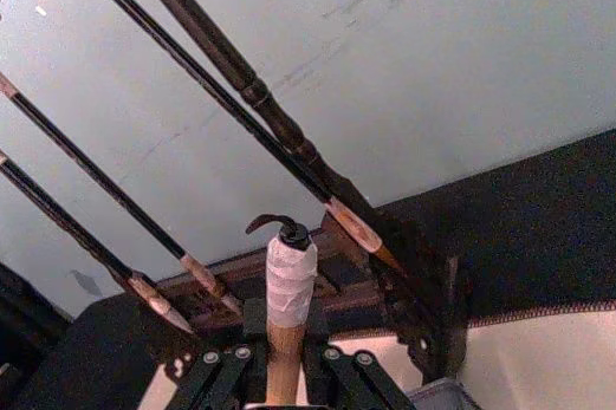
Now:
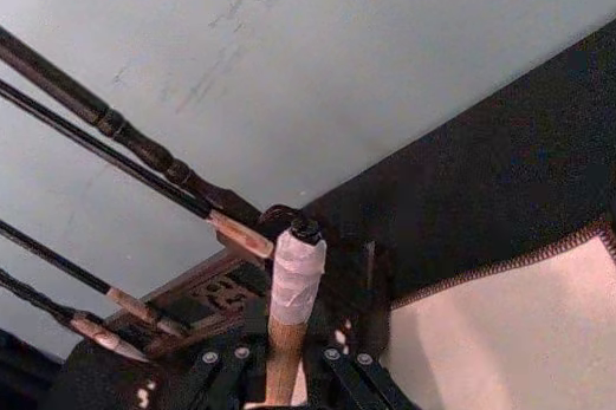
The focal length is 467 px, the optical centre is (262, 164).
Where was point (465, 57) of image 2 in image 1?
[577, 92]
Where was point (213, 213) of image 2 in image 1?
[333, 198]
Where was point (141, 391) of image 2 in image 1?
[177, 361]
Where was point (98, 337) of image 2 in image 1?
[152, 300]
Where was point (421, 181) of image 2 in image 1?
[507, 207]
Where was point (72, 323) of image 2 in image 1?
[130, 281]
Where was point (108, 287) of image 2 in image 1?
[182, 253]
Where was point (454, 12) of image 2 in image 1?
[580, 46]
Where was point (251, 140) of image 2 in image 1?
[330, 135]
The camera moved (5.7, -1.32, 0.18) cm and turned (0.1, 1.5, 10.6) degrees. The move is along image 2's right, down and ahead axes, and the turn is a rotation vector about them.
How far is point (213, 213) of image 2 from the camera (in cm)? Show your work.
Match in image 1: (333, 198)
Lens distortion: small
With the camera's turn undone = (333, 198) rotated by (-0.1, -1.5, -10.6) degrees = (326, 186)
Parallax in x = 326 - 213 = 113 px
Pixels from centre = 326 - 262 = 64 px
Depth = (focal length · move right - pixels from centre · move ahead) / parallax = (467 · 5.7 - 64 · 0.18) / 113 = (2661.9 - 11.52) / 113 = 2650.38 / 113 = 23.5 cm
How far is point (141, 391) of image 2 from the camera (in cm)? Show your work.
Match in image 1: (177, 361)
Lens distortion: small
With the camera's turn undone = (177, 361) rotated by (-0.1, -1.5, -10.6) degrees = (202, 376)
Parallax in x = 202 - 141 = 61 px
Pixels from centre = 202 - 262 = -60 px
Depth = (focal length · move right - pixels from centre · move ahead) / parallax = (467 · 5.7 - (-60) · 0.18) / 61 = (2661.9 - (-10.8)) / 61 = 2672.7 / 61 = 43.8 cm
